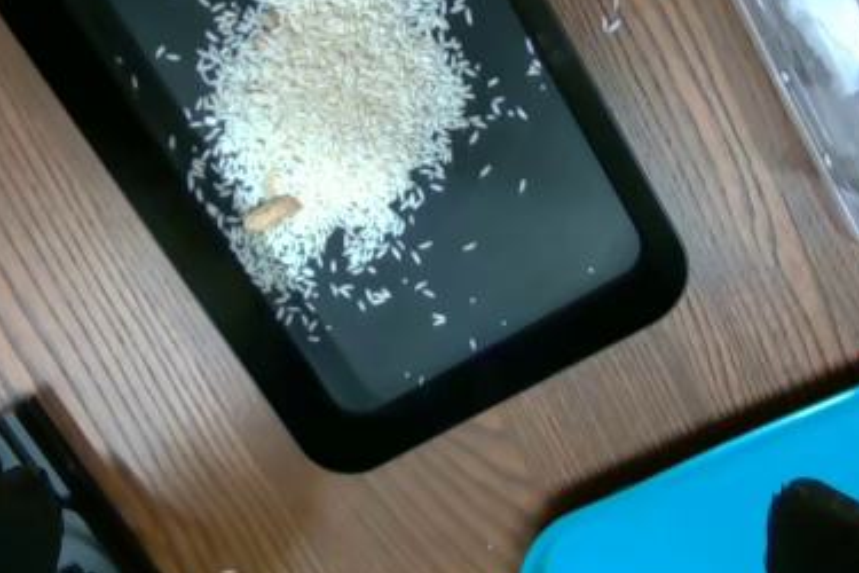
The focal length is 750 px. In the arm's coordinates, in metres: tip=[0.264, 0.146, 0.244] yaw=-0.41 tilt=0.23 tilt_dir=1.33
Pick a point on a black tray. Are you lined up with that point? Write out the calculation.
Black tray: at (569, 276)
Going straight down, the gripper lands at: (438, 196)
Error right in the picture ≈ 0.062 m
Error up in the picture ≈ -0.036 m
Picture right, in the arm's axes = (cos(yaw), sin(yaw)) = (cos(-0.41), sin(-0.41)) = (0.917, -0.399)
Picture up, in the arm's axes = (-sin(yaw), cos(yaw)) = (0.399, 0.917)
Move = error right × picture right + error up × picture up = 0.062 × (0.917, -0.399) + (-0.036) × (0.399, 0.917) = (0.042, -0.058) m
Goal = tip + move = (0.264, 0.146) + (0.042, -0.058) = (0.306, 0.088) m
Distance to move = √(0.042² + (-0.058)²) = 0.072 m
Lined up (within 0.02 m)? 0.072 ≥ 0.02, so no
